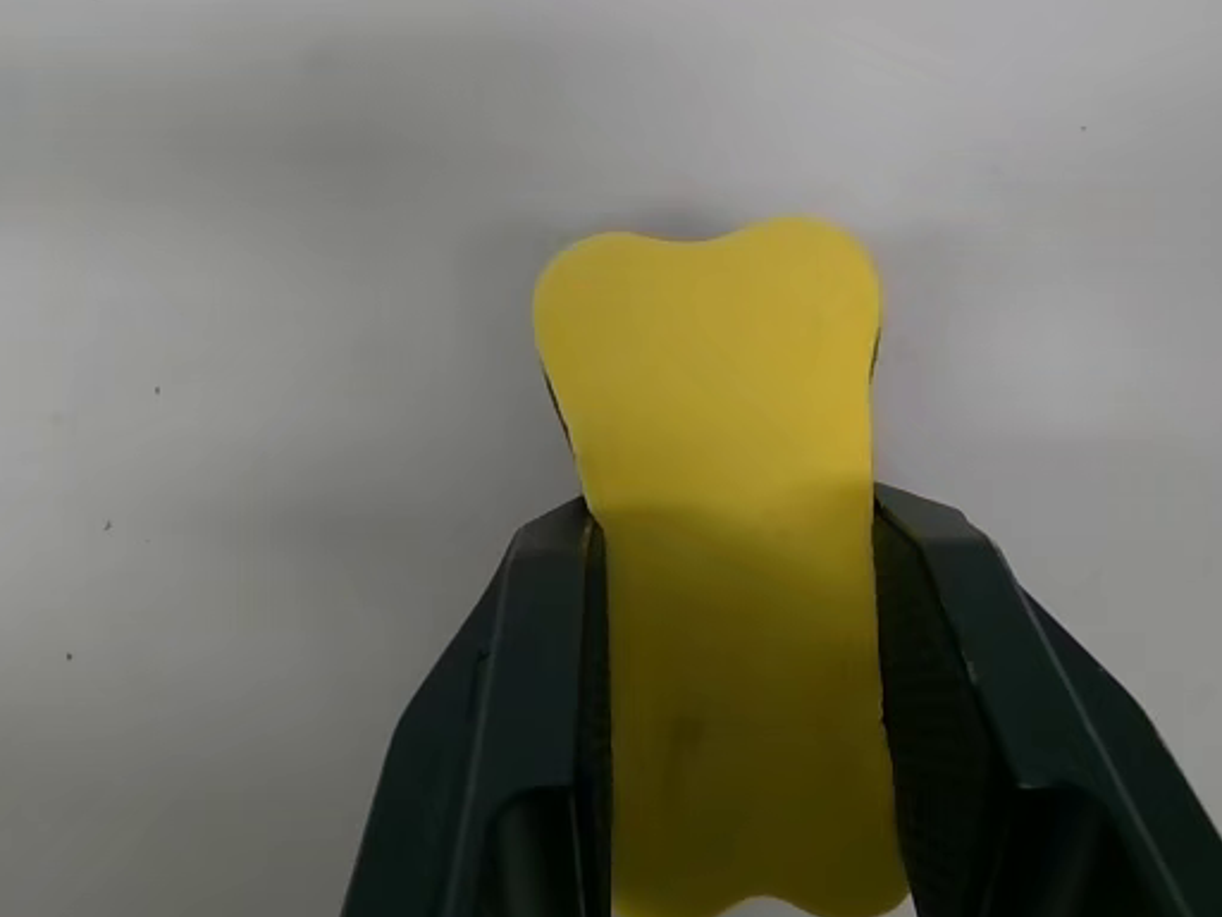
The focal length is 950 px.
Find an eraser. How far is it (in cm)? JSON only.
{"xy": [721, 564], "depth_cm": 8.7}
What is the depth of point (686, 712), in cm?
8.6
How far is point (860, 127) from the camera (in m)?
0.126
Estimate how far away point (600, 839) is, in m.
0.066
